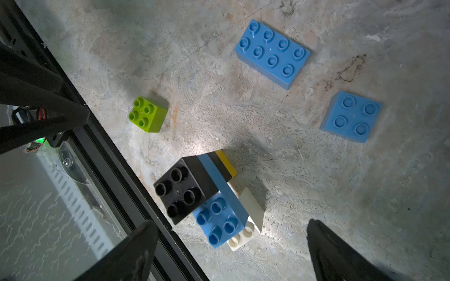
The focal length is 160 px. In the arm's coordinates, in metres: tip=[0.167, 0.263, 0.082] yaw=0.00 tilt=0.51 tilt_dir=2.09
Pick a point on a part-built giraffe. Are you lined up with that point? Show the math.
Part-built giraffe: at (209, 194)
Going straight down, the gripper lands at: (239, 208)
Error right in the image ≈ -0.019 m
Error up in the image ≈ 0.012 m
Image right, in the arm's axes = (cos(yaw), sin(yaw)) = (cos(0.00), sin(0.00)) = (1.000, 0.000)
Image up, in the arm's axes = (-sin(yaw), cos(yaw)) = (0.000, 1.000)
Move = error right × image right + error up × image up = -0.019 × (1.000, 0.000) + 0.012 × (0.000, 1.000) = (-0.019, 0.012) m
Target = tip + move = (0.167, 0.263) + (-0.019, 0.012) = (0.148, 0.275) m
Distance to move = √((-0.019)² + 0.012²) = 0.022 m
Lined up (within 0.02 m)? 0.022 ≥ 0.02, so no
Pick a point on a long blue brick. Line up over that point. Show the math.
Long blue brick: at (272, 53)
Going straight down, the gripper lands at: (239, 208)
Error right in the image ≈ 0.023 m
Error up in the image ≈ 0.121 m
Image right, in the arm's axes = (cos(yaw), sin(yaw)) = (cos(0.00), sin(0.00)) = (1.000, 0.000)
Image up, in the arm's axes = (-sin(yaw), cos(yaw)) = (0.000, 1.000)
Move = error right × image right + error up × image up = 0.023 × (1.000, 0.000) + 0.121 × (0.000, 1.000) = (0.023, 0.121) m
Target = tip + move = (0.167, 0.263) + (0.023, 0.121) = (0.190, 0.384) m
Distance to move = √(0.023² + 0.121²) = 0.123 m
Lined up to begin with (within 0.02 m)? 0.123 ≥ 0.02, so no
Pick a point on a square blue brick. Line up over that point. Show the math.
Square blue brick: at (350, 116)
Going straight down, the gripper lands at: (239, 208)
Error right in the image ≈ 0.085 m
Error up in the image ≈ 0.068 m
Image right, in the arm's axes = (cos(yaw), sin(yaw)) = (cos(0.00), sin(0.00)) = (1.000, 0.000)
Image up, in the arm's axes = (-sin(yaw), cos(yaw)) = (0.000, 1.000)
Move = error right × image right + error up × image up = 0.085 × (1.000, 0.000) + 0.068 × (0.000, 1.000) = (0.085, 0.068) m
Target = tip + move = (0.167, 0.263) + (0.085, 0.068) = (0.252, 0.331) m
Distance to move = √(0.085² + 0.068²) = 0.109 m
Lined up to begin with (within 0.02 m)? 0.109 ≥ 0.02, so no
